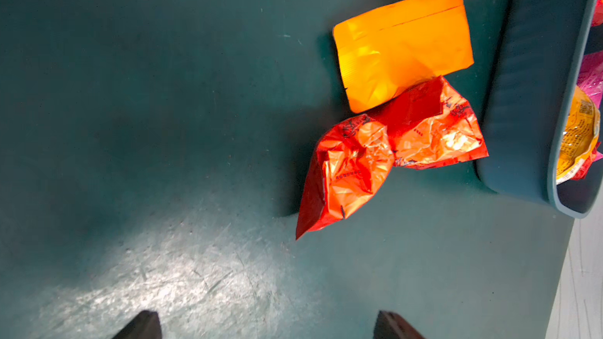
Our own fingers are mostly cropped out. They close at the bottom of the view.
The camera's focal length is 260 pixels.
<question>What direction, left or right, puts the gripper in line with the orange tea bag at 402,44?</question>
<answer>right</answer>
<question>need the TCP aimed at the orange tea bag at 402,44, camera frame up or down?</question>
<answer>up</answer>
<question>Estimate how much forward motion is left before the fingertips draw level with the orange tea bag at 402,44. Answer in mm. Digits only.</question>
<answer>133</answer>
